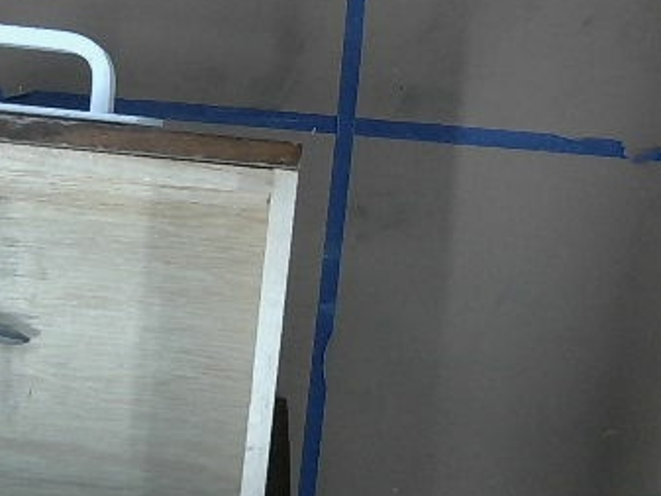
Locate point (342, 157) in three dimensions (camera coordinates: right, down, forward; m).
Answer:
(0.006, -0.050, 0.499)

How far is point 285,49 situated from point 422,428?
0.229m

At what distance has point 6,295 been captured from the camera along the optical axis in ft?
1.279

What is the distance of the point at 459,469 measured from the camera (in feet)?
1.768

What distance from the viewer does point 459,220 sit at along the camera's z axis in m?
0.509

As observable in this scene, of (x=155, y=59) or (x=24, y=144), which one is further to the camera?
(x=155, y=59)

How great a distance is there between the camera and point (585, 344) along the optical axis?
1.728ft

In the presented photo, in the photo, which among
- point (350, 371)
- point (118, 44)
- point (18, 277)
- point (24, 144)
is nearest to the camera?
point (24, 144)

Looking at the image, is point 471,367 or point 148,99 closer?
point 148,99

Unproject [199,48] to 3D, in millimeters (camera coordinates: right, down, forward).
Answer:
(-71, -109, 484)

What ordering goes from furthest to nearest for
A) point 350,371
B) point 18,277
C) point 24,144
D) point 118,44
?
point 350,371
point 118,44
point 18,277
point 24,144

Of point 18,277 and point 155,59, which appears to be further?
point 155,59

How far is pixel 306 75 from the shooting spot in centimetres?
48.9

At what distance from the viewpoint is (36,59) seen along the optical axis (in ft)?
1.579

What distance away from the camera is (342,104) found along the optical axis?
493 millimetres

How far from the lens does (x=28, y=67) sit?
48.2cm

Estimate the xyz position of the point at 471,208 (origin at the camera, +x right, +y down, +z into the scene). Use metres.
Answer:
(0.078, -0.022, 0.508)

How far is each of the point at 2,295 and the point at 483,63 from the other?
27.6cm

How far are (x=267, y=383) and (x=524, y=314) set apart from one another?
21.5 centimetres

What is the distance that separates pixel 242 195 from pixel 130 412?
110 mm

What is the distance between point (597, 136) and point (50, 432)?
12.67 inches

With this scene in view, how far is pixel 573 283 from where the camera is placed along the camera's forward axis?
0.519 metres

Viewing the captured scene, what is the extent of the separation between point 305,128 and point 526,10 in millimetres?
135
